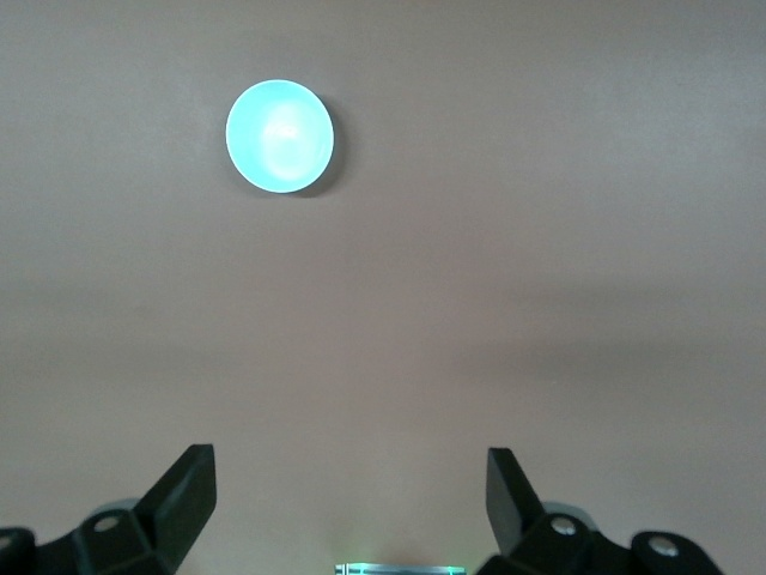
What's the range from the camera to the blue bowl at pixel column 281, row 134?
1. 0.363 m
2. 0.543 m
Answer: 2. 0.543 m
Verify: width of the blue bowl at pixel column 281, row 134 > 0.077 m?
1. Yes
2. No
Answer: 1. Yes
